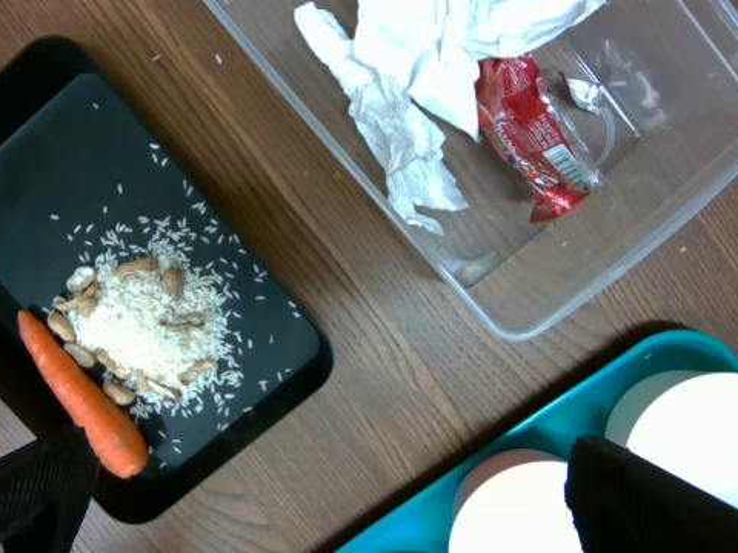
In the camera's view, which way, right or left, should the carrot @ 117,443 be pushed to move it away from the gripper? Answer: left
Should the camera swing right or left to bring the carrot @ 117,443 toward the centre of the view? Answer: left
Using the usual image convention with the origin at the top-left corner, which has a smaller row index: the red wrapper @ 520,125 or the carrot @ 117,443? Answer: the red wrapper
